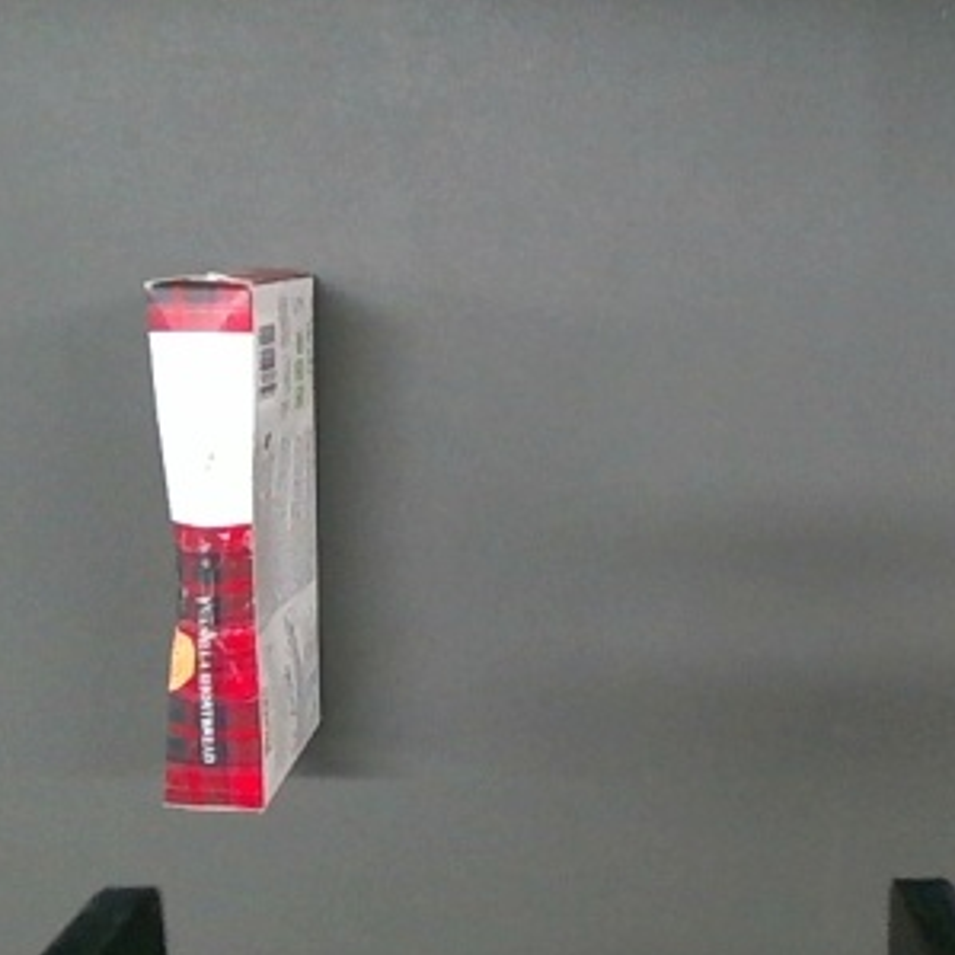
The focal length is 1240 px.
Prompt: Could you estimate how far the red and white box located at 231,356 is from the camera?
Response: Around 17.0 inches.

